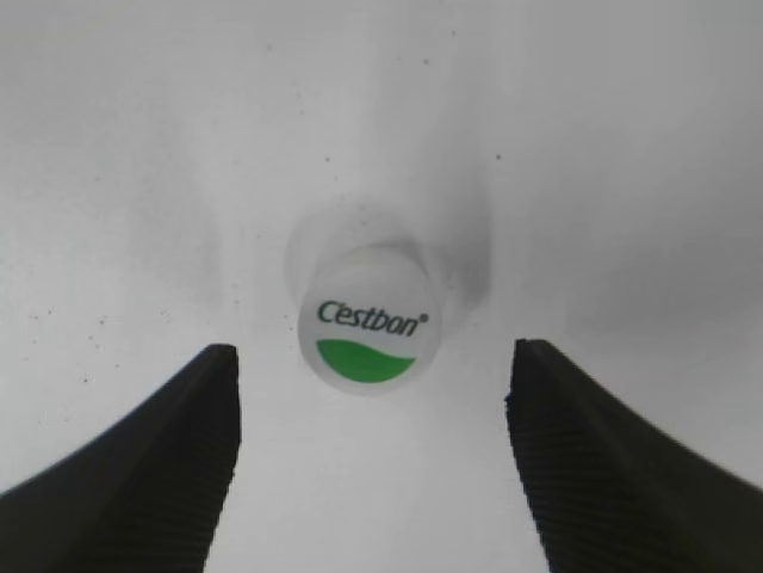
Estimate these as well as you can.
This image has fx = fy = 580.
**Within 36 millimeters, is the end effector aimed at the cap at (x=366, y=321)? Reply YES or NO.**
YES

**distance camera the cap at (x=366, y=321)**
approximately 115 millimeters

